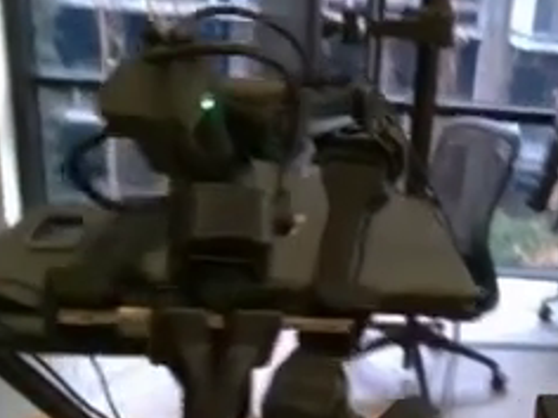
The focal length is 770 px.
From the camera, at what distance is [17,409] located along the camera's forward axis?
38.26 inches

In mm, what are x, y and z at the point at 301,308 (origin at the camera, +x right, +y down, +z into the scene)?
(15, 61, 468)

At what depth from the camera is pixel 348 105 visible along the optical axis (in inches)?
28.10

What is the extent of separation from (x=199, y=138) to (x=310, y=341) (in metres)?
0.142

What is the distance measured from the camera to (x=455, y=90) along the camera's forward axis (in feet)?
11.941

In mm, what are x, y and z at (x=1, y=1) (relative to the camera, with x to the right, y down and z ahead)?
(-1142, -863, 3607)

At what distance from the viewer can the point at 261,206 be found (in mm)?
445

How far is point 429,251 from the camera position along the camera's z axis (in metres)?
1.198

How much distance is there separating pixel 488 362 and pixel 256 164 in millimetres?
2474

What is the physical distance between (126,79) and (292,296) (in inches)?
5.98

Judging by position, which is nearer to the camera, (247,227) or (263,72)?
(247,227)

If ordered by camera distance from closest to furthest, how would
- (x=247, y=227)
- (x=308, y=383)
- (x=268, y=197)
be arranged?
(x=247, y=227)
(x=268, y=197)
(x=308, y=383)

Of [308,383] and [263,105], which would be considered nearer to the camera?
[263,105]

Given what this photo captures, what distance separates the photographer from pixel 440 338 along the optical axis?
277.6 centimetres

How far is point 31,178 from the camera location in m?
3.807

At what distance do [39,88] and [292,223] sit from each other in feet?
11.437

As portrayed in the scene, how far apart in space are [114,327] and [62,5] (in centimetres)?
342.8

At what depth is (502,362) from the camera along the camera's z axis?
2905 millimetres

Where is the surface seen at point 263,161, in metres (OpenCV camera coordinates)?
(-0.007, -0.028, 0.477)

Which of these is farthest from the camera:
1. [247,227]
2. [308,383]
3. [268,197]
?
[308,383]

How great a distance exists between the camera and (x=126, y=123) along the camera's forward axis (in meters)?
0.441

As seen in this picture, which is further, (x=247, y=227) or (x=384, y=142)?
(x=384, y=142)

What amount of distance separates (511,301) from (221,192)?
129.49 inches
